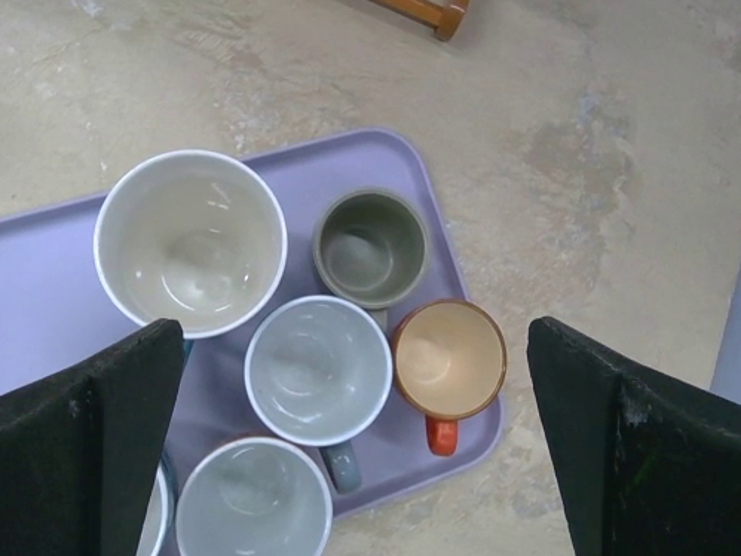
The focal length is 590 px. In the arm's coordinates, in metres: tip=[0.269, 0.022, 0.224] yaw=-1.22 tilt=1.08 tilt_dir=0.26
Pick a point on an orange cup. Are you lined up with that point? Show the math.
Orange cup: at (449, 351)
Spot straight below the gripper: (297, 353)
Error right in the image ≈ 0.092 m
Error up in the image ≈ 0.001 m
Image right, in the arm's axes = (cos(yaw), sin(yaw)) = (cos(-1.22), sin(-1.22)) = (0.344, -0.939)
Image up, in the arm's axes = (-sin(yaw), cos(yaw)) = (0.939, 0.344)
Move = error right · image right + error up · image up = 0.092 · (0.344, -0.939) + 0.001 · (0.939, 0.344) = (0.033, -0.086) m
New position = tip + move = (0.269, 0.022) + (0.033, -0.086) = (0.302, -0.064) m
Length of the move = √(0.033² + (-0.086)²) = 0.092 m
Lined up (within 0.02 m)? 0.092 ≥ 0.02, so no
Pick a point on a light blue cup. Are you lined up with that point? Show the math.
Light blue cup: at (317, 369)
Spot straight below the gripper: (297, 353)
Error right in the image ≈ 0.011 m
Error up in the image ≈ -0.010 m
Image right, in the arm's axes = (cos(yaw), sin(yaw)) = (cos(-1.22), sin(-1.22)) = (0.344, -0.939)
Image up, in the arm's axes = (-sin(yaw), cos(yaw)) = (0.939, 0.344)
Move = error right · image right + error up · image up = 0.011 · (0.344, -0.939) + (-0.010) · (0.939, 0.344) = (-0.006, -0.014) m
New position = tip + move = (0.269, 0.022) + (-0.006, -0.014) = (0.263, 0.008) m
Length of the move = √((-0.006)² + (-0.014)²) = 0.015 m
Lined up (within 0.02 m)? 0.015 < 0.02, so yes
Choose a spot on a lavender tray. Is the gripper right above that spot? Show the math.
Lavender tray: at (3, 296)
Spot straight below the gripper: (297, 353)
Error right in the image ≈ -0.168 m
Error up in the image ≈ 0.030 m
Image right, in the arm's axes = (cos(yaw), sin(yaw)) = (cos(-1.22), sin(-1.22)) = (0.344, -0.939)
Image up, in the arm's axes = (-sin(yaw), cos(yaw)) = (0.939, 0.344)
Move = error right · image right + error up · image up = -0.168 · (0.344, -0.939) + 0.030 · (0.939, 0.344) = (-0.030, 0.168) m
New position = tip + move = (0.269, 0.022) + (-0.030, 0.168) = (0.239, 0.190) m
Length of the move = √((-0.030)² + 0.168²) = 0.171 m
Lined up (within 0.02 m)? 0.171 ≥ 0.02, so no
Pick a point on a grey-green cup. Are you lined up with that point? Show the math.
Grey-green cup: at (370, 243)
Spot straight below the gripper: (297, 353)
Error right in the image ≈ 0.044 m
Error up in the image ≈ 0.068 m
Image right, in the arm's axes = (cos(yaw), sin(yaw)) = (cos(-1.22), sin(-1.22)) = (0.344, -0.939)
Image up, in the arm's axes = (-sin(yaw), cos(yaw)) = (0.939, 0.344)
Move = error right · image right + error up · image up = 0.044 · (0.344, -0.939) + 0.068 · (0.939, 0.344) = (0.079, -0.018) m
New position = tip + move = (0.269, 0.022) + (0.079, -0.018) = (0.348, 0.004) m
Length of the move = √(0.079² + (-0.018)²) = 0.081 m
Lined up (within 0.02 m)? 0.081 ≥ 0.02, so no
